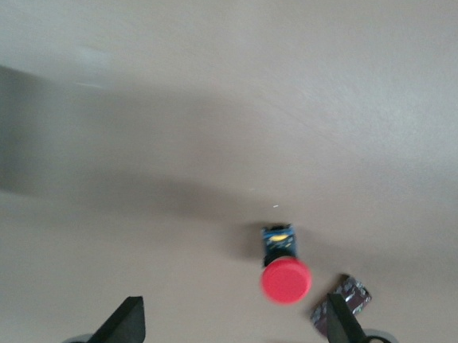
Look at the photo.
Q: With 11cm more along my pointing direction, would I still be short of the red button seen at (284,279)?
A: No
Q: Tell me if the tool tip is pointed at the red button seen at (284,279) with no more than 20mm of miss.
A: No
